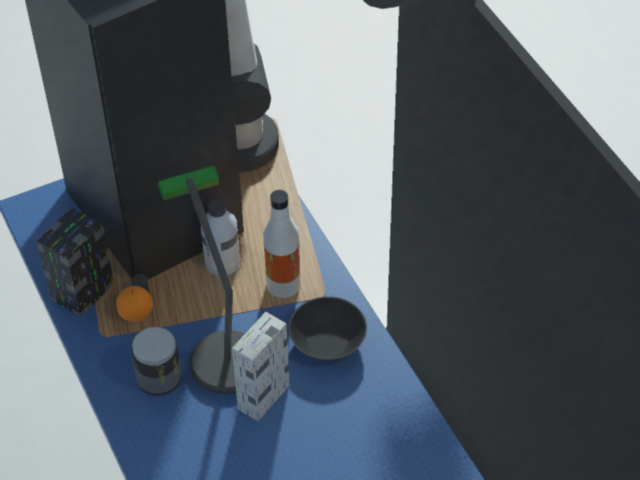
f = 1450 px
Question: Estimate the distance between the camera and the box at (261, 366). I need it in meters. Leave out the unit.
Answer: 2.26

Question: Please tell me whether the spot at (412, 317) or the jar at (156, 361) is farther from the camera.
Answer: spot at (412, 317)

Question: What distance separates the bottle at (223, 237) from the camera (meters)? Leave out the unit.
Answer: 2.47

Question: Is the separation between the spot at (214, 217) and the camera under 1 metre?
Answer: No.

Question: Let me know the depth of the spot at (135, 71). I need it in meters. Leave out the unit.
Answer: 2.19

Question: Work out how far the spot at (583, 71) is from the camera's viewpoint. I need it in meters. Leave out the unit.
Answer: 4.23

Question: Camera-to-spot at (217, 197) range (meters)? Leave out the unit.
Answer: 2.51

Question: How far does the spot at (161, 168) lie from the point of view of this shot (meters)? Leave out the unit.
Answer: 2.37

